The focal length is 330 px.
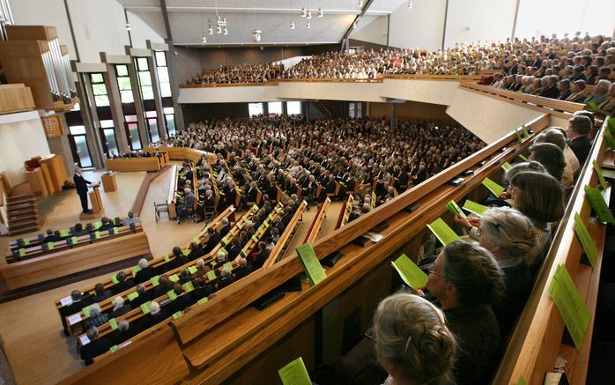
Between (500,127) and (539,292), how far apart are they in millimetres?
6232

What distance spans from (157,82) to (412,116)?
1330cm

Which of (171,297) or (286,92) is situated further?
(286,92)

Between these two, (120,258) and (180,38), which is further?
(180,38)

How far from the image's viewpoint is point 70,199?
9844 millimetres

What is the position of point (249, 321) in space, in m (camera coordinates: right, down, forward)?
(-0.23, 0.51, 1.33)

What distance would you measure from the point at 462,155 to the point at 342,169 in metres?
3.27

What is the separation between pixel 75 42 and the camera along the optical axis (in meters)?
12.2

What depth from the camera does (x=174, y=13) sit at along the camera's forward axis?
16203mm

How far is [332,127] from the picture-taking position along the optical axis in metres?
15.6

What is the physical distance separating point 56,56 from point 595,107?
39.4ft

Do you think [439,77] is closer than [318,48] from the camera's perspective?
Yes

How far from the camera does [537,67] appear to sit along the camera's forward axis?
7.24 meters

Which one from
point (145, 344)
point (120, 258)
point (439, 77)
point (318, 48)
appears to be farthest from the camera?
point (318, 48)

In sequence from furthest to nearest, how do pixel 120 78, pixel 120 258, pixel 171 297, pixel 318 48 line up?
pixel 318 48, pixel 120 78, pixel 120 258, pixel 171 297

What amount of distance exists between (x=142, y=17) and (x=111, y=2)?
220 centimetres

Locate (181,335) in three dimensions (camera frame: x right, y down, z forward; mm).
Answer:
(-460, 523, 1221)

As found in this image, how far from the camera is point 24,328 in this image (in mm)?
4969

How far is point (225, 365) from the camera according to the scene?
1187 millimetres

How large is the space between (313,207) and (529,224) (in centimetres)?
757

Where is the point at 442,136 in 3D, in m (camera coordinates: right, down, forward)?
(4.59, -1.91, 11.30)

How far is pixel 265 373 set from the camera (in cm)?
140

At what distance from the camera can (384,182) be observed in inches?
324
